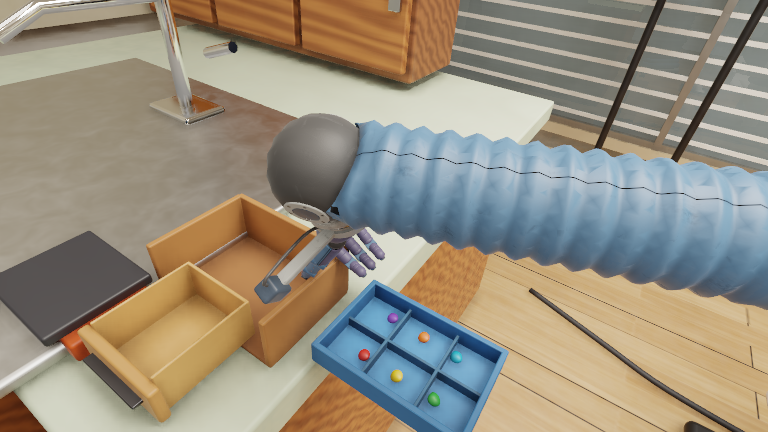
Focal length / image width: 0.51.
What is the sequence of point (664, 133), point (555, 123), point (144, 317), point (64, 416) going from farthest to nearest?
point (555, 123)
point (664, 133)
point (144, 317)
point (64, 416)

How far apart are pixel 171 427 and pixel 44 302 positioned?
9.42 inches

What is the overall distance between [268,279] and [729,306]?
241.5cm

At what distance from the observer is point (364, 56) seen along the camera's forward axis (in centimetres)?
131.1

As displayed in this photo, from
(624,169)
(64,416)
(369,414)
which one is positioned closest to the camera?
(624,169)

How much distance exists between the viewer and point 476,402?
0.483 m

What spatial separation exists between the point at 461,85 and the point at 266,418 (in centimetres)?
125.1

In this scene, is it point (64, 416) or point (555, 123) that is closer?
point (64, 416)

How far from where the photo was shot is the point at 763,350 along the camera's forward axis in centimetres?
174.2

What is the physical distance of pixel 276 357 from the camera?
1.666ft

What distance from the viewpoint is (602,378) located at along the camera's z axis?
158.0 cm

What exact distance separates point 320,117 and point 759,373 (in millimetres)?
2199

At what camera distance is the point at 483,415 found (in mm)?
1430

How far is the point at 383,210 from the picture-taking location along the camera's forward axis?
0.281 m

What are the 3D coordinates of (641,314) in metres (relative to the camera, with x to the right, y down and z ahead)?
(1.189, 0.455, 1.860)

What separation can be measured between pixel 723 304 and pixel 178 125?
7.997ft

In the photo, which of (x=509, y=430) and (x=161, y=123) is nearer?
(x=161, y=123)

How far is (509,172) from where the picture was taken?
257 millimetres

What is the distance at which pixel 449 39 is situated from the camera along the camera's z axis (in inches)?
55.72

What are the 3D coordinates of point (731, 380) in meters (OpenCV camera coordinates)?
(1.391, 0.659, 1.612)

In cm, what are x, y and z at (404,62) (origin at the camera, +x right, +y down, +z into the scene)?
(6.4, -47.8, 125.4)

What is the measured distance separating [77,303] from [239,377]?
0.229m

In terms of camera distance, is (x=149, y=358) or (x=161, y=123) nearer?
(x=149, y=358)
